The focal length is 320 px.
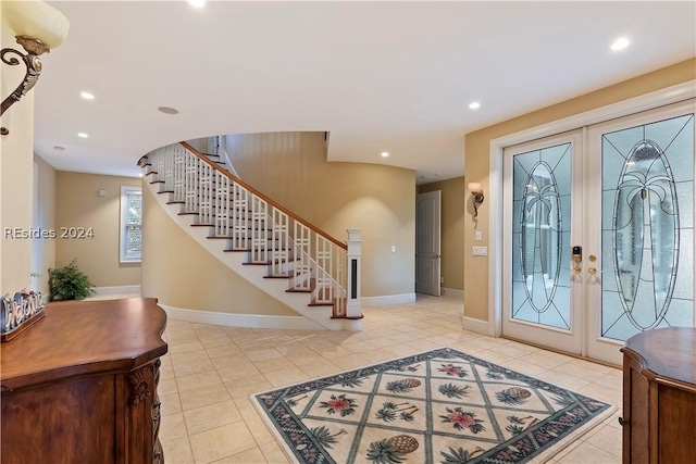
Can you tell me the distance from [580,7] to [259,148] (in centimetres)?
497

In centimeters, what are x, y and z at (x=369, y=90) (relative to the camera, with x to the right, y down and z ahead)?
(20, -135, 308)

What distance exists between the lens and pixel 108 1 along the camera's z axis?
76.2 inches

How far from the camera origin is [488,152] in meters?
4.11

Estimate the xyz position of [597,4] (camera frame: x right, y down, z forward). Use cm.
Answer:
(152, -138, 196)

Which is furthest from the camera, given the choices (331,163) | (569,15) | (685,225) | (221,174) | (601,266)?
(331,163)

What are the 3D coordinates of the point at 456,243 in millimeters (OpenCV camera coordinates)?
(2359, 261, 7039)

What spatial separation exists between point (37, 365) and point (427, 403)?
2267mm

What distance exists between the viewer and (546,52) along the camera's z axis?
246 centimetres

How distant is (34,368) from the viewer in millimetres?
810

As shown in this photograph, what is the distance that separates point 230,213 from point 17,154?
3.68 m

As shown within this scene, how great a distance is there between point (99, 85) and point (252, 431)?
3254mm

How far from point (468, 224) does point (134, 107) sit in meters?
4.21

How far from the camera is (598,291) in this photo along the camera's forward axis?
3176 millimetres

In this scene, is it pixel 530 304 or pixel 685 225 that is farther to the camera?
pixel 530 304

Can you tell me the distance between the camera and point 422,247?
7.58 meters

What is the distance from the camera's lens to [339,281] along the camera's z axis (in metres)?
4.79

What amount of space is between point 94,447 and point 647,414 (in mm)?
1655

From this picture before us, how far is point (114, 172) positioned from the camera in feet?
22.4

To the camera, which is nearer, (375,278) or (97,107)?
(97,107)

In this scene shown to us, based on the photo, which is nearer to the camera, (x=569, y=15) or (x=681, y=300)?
(x=569, y=15)

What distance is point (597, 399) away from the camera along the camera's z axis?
7.98 feet

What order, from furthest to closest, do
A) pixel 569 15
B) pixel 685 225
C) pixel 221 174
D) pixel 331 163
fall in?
1. pixel 331 163
2. pixel 221 174
3. pixel 685 225
4. pixel 569 15
